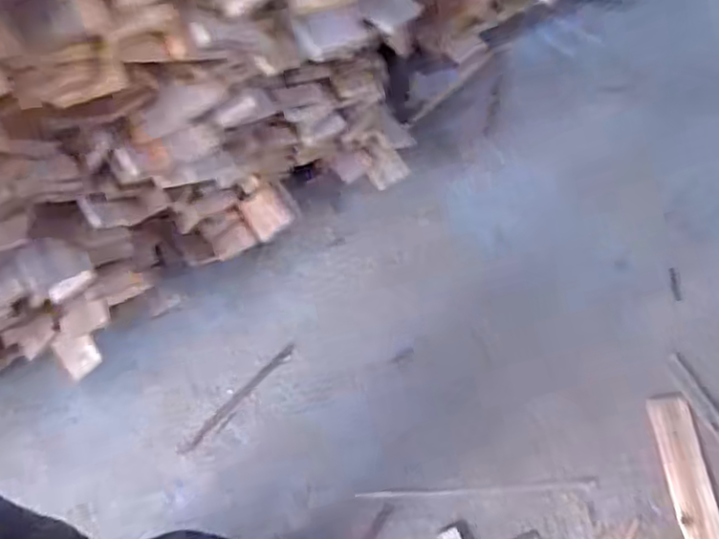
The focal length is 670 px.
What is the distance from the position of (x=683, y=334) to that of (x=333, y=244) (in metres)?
0.771

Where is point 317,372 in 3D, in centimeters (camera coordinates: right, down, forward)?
(-8.7, 21.6, 141.2)

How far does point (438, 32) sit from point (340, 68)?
32.0cm

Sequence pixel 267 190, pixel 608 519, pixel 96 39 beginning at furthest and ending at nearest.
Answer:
pixel 608 519, pixel 267 190, pixel 96 39

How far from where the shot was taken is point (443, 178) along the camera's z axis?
1591 millimetres

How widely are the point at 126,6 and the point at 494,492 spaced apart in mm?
1092

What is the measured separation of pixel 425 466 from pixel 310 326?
376mm

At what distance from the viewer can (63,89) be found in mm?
684

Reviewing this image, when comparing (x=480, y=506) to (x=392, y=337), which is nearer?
(x=480, y=506)

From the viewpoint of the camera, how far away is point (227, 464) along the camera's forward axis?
4.420 ft

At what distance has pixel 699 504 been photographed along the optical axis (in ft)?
4.286

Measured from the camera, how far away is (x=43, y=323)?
1.105m

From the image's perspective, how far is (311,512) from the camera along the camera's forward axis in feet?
4.327

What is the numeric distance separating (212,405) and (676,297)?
100.6 cm

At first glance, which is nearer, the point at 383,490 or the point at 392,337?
the point at 383,490

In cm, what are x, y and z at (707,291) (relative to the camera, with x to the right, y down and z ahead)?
(74.1, 4.8, 139.9)

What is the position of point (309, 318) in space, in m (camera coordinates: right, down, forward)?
(-0.106, 0.105, 1.434)

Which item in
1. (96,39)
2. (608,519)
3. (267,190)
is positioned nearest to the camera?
(96,39)

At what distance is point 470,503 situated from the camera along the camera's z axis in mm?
1325

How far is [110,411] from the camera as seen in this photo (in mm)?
1369

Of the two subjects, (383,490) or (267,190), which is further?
(383,490)

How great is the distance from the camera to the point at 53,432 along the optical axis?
4.423 ft

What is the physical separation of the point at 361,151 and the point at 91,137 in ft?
1.956
